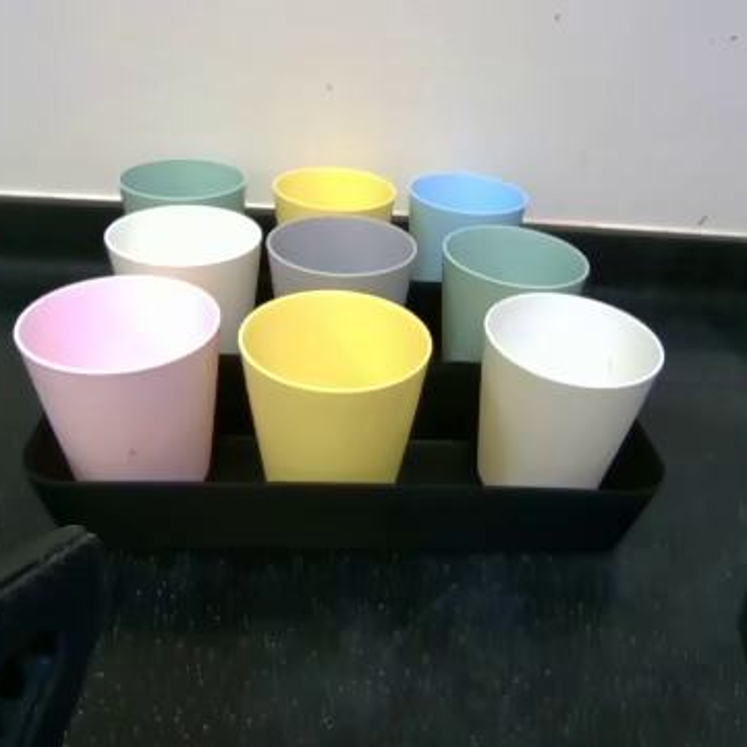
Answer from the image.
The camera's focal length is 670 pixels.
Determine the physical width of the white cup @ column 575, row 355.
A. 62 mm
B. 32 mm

A. 62 mm

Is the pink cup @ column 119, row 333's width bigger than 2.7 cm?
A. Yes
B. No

A. Yes

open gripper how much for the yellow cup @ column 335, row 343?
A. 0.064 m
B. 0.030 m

A. 0.064 m

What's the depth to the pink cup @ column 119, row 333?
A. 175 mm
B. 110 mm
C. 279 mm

C. 279 mm

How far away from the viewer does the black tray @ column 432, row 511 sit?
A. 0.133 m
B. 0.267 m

B. 0.267 m

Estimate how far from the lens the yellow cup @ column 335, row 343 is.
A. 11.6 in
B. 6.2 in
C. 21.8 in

A. 11.6 in

